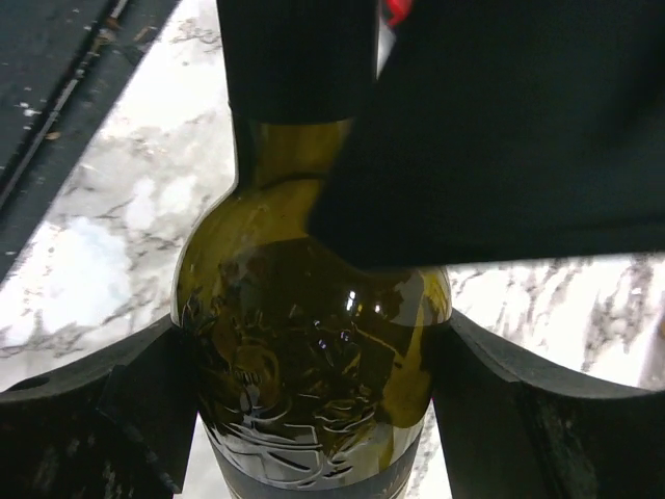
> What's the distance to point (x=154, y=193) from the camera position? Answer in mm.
approximately 212 mm
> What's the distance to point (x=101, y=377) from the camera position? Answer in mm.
approximately 79 mm
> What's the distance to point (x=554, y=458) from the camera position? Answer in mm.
approximately 59 mm
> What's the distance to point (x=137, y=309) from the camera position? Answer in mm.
approximately 212 mm
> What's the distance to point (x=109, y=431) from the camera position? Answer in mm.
approximately 77 mm
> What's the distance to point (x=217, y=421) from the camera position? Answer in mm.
approximately 103 mm
